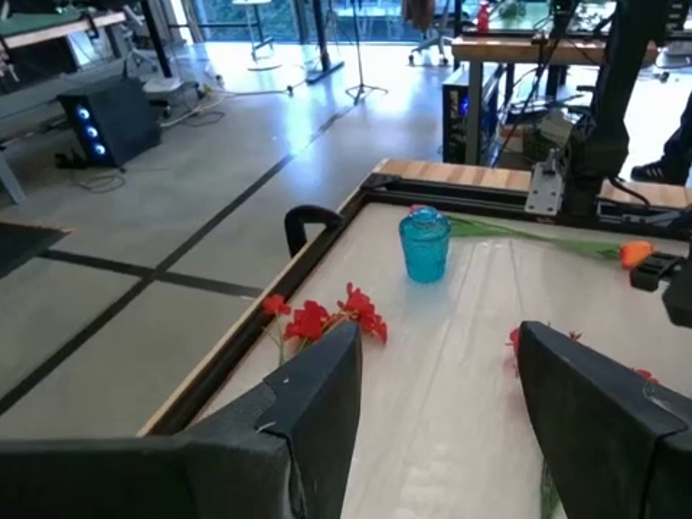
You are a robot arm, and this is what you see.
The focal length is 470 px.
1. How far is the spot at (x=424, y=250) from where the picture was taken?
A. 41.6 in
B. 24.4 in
B
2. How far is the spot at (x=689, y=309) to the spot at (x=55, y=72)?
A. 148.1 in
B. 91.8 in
A
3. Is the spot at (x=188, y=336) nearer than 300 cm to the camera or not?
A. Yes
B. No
A
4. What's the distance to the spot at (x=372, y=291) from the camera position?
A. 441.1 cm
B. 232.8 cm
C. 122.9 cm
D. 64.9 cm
D
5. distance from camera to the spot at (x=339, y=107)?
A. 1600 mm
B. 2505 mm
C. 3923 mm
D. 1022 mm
C
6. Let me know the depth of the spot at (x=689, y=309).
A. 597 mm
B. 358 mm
B
